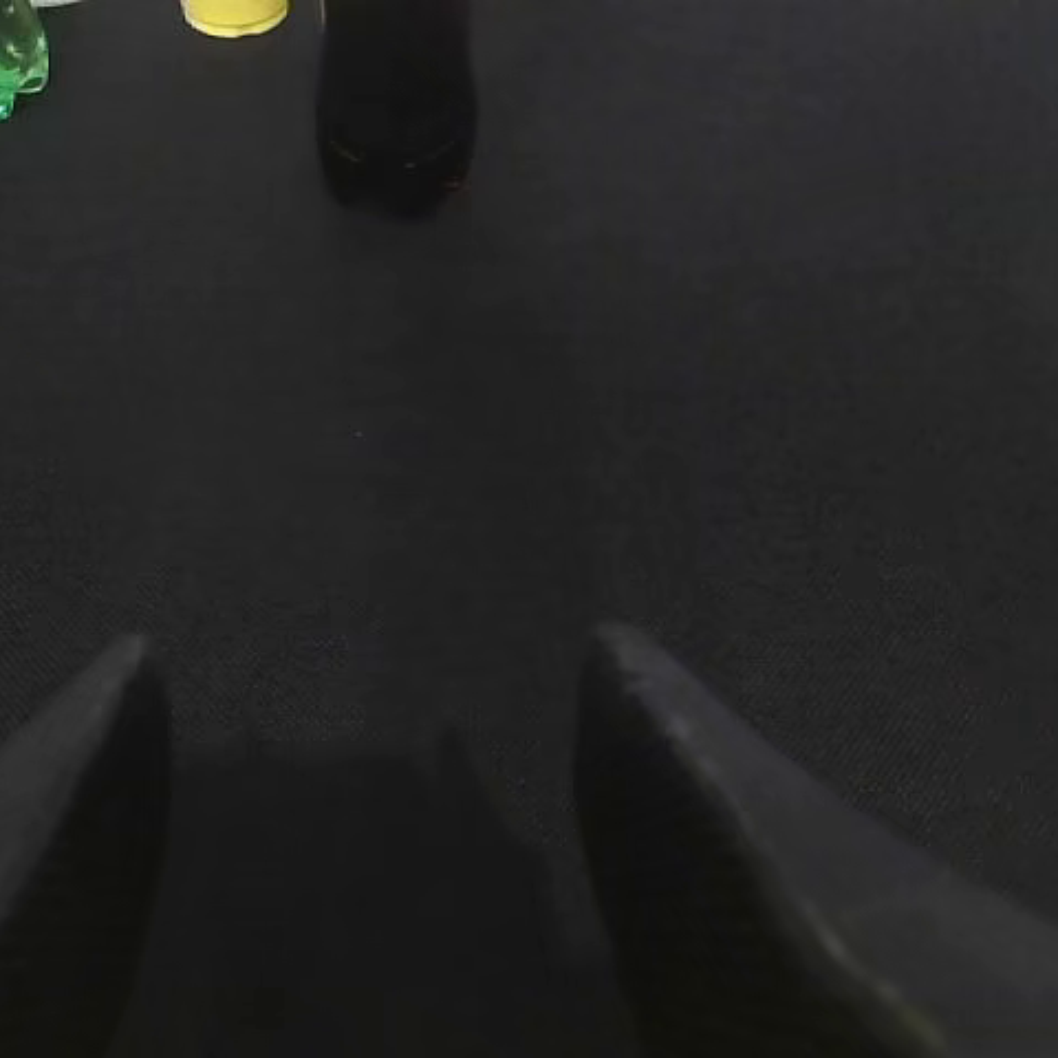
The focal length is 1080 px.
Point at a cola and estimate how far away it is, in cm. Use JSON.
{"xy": [395, 93], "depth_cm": 37.4}
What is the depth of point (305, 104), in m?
0.434
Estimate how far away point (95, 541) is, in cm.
32.2
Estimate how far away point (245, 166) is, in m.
0.414
